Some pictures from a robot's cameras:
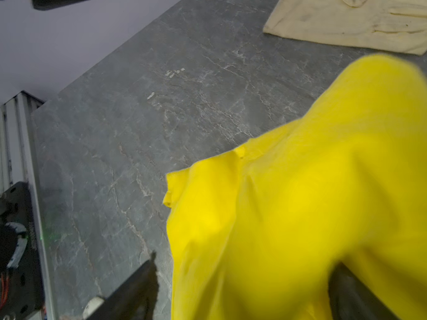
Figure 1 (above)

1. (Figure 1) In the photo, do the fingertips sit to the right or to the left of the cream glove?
Left.
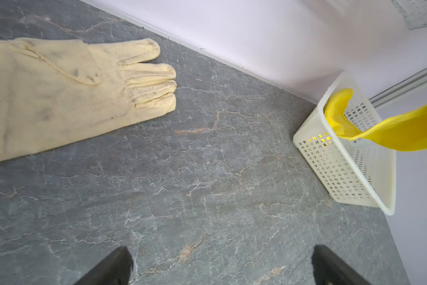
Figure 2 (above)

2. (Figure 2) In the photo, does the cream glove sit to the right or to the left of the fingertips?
Left.
